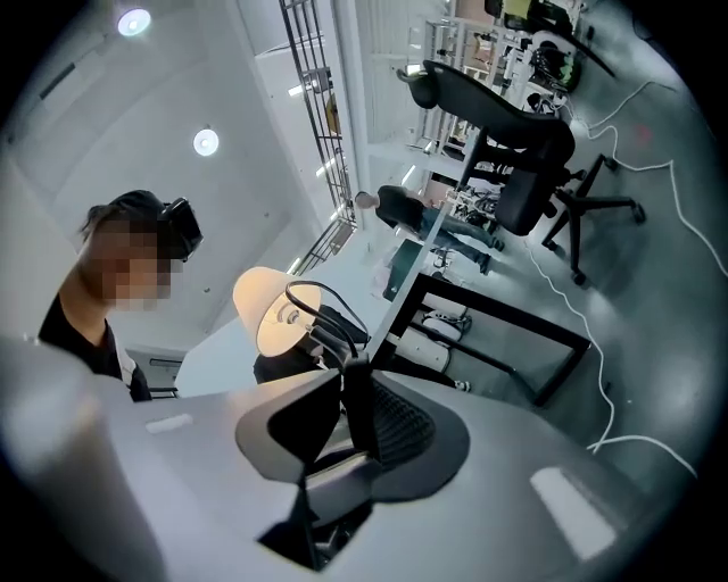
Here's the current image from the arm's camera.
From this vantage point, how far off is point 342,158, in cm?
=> That's 334 cm.
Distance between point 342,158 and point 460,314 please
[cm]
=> Looks like 388 cm.
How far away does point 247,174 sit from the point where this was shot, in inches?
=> Roughly 146 in from the viewpoint.
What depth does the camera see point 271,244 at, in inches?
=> That's 241 in.
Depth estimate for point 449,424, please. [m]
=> The camera is 0.07 m from point 449,424.
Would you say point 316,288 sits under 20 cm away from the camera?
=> No
